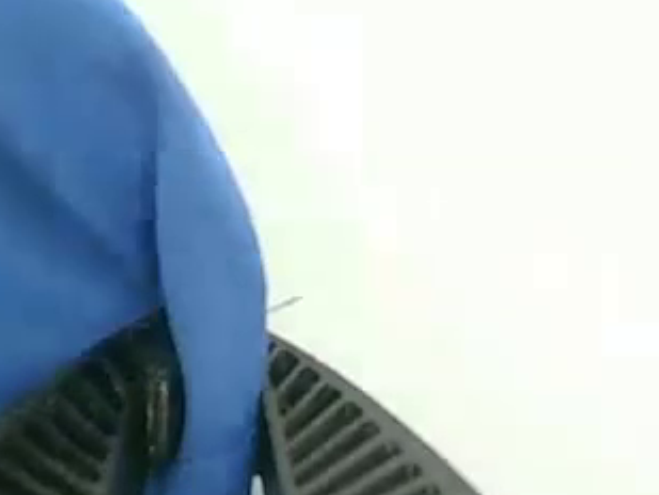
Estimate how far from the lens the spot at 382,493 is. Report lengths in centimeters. 10.0
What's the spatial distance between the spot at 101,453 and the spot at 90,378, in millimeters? 12
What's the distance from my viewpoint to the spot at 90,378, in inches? 4.6
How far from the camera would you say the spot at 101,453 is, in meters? 0.107
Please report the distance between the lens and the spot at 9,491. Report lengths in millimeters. 97
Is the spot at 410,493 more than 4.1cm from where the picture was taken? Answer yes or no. Yes.
